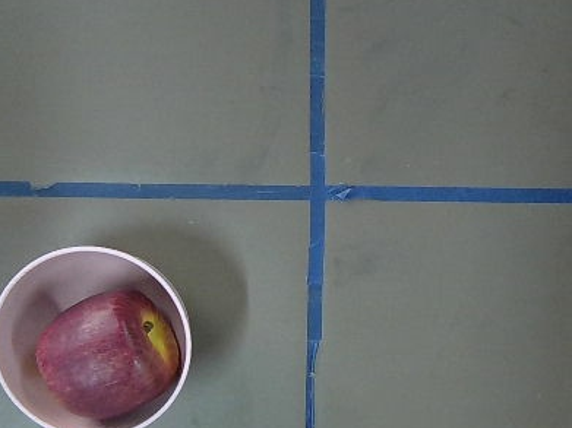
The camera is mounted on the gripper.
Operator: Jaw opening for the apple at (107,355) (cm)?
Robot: roughly 7.7 cm
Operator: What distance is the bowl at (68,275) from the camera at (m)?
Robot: It's 0.441 m away.
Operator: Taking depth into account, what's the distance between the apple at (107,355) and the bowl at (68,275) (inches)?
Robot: It's about 3.2 in.
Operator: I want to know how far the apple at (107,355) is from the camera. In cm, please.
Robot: Roughly 38.9 cm.
